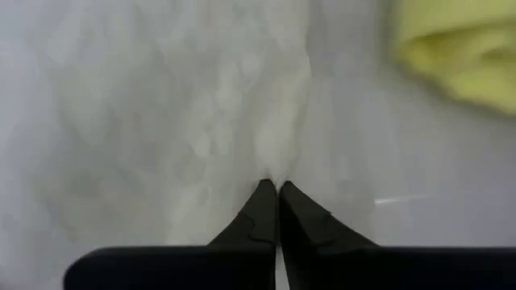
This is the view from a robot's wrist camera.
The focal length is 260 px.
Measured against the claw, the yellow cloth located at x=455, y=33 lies right.
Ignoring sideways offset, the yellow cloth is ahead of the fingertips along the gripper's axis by 73 mm.
